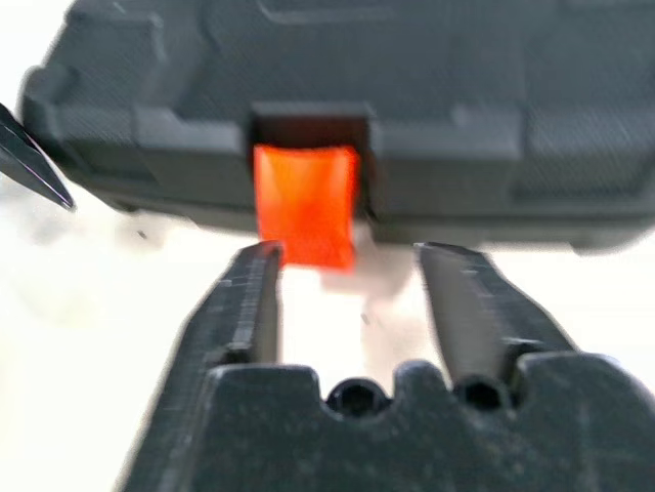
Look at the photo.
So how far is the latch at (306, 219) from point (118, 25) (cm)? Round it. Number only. 11
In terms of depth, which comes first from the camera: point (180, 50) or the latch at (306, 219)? latch at (306, 219)
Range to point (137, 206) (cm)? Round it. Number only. 18
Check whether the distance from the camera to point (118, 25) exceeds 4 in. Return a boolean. True
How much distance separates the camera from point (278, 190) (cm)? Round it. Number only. 12
